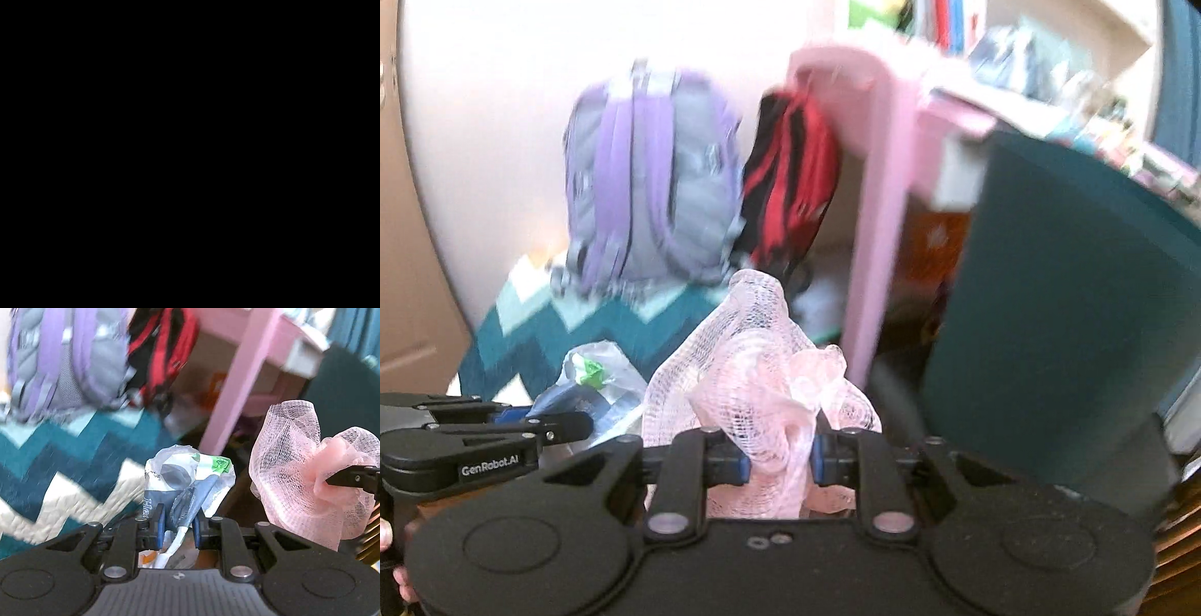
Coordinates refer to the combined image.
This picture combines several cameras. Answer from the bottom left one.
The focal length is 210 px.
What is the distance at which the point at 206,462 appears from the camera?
142mm

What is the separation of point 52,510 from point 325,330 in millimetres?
1617

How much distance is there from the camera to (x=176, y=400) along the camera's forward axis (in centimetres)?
86.9

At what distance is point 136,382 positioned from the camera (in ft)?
1.710

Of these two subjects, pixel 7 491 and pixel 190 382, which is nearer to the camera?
pixel 7 491

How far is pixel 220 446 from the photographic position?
1.704 ft

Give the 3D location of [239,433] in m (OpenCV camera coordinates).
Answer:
(0.178, -0.101, 0.751)

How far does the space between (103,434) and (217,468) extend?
1.240 ft

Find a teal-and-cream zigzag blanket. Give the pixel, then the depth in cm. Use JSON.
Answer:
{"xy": [23, 473], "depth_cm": 30.4}

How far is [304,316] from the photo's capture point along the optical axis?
41.0cm

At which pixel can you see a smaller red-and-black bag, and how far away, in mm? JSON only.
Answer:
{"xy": [164, 344], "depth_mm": 499}

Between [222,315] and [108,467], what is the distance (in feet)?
1.414

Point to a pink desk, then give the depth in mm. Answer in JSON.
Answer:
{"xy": [241, 361], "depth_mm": 398}

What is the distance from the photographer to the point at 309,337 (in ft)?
1.011

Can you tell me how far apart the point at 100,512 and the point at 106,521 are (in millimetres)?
46

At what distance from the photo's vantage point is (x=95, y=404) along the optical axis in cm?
49.1

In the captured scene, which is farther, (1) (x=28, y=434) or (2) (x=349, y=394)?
(1) (x=28, y=434)

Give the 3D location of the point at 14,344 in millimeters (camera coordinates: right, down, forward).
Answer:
(-423, -285, 329)

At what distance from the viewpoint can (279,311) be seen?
1.014 feet

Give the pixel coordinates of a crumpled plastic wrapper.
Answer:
(189, 475)

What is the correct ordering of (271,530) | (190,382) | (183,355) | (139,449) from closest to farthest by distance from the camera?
1. (271,530)
2. (139,449)
3. (183,355)
4. (190,382)
